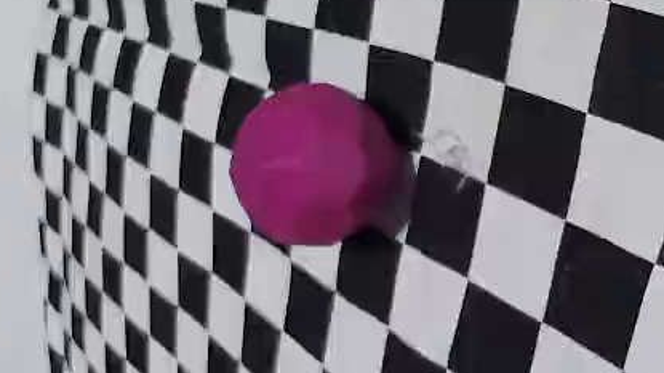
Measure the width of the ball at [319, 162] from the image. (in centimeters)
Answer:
3.3 centimeters
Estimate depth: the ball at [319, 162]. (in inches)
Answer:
6.5 inches
